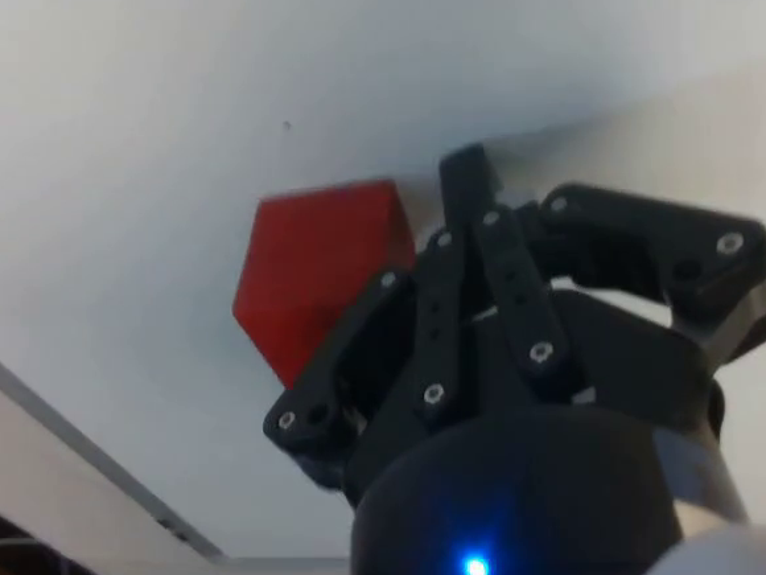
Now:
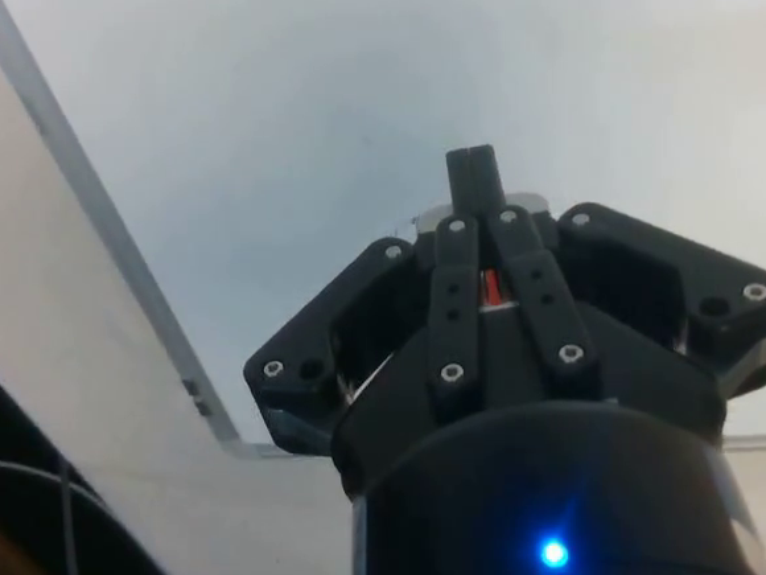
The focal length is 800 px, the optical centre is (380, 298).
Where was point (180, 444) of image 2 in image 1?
[171, 553]
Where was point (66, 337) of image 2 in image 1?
[39, 484]
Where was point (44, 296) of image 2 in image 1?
[8, 458]
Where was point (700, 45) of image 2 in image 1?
hidden
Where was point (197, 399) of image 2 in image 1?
[173, 531]
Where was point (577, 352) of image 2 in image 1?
moved
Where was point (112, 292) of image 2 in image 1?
[69, 455]
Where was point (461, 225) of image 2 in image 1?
moved
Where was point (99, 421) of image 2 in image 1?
[91, 537]
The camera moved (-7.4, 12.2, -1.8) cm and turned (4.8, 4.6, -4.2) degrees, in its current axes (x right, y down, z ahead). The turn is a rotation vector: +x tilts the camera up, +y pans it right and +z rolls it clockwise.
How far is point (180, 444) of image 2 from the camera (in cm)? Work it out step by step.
Same point in image 1: (171, 553)
Lens distortion: small
With the camera's turn undone = (171, 553) rotated by (-4.8, -4.6, 4.2) degrees = (71, 617)
Disparity in y = 617 - 444 = 173 px
Pixels from centre = 617 - 298 = 319 px
Depth = (focal length · move down - pixels from centre · move ahead) / disparity = (800 · 12.2 - 319 · (-1.8)) / 173 = (9760 - (-574.2)) / 173 = 10334.2 / 173 = 59.7 cm
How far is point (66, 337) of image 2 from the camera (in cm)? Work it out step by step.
Same point in image 1: (39, 484)
Lens distortion: small
With the camera's turn undone = (39, 484) rotated by (-4.8, -4.6, 4.2) degrees = (-65, 535)
Disparity in y = 535 - 337 = 198 px
Pixels from centre = 535 - 298 = 237 px
Depth = (focal length · move down - pixels from centre · move ahead) / disparity = (800 · 12.2 - 237 · (-1.8)) / 198 = (9760 - (-426.6)) / 198 = 10186.6 / 198 = 51.4 cm
